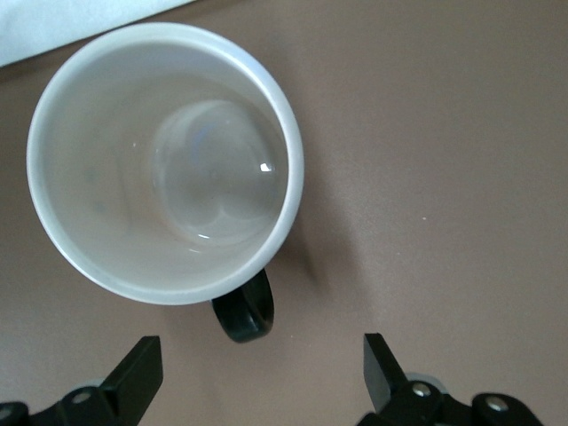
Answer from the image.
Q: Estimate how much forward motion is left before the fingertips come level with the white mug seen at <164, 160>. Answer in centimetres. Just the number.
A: 4.8
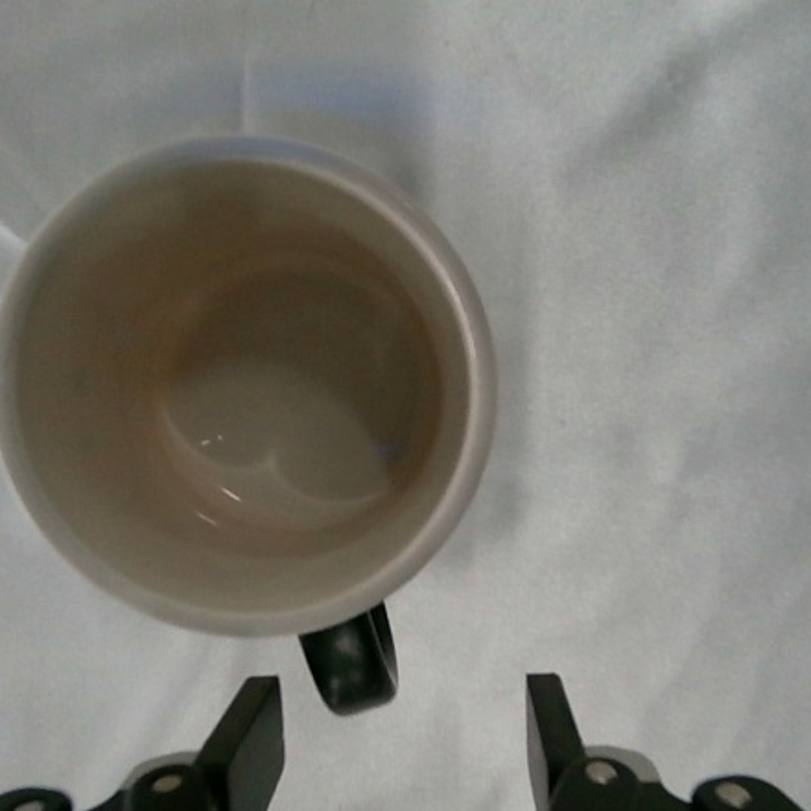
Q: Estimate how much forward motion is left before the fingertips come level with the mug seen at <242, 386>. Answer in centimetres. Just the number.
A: 5.8
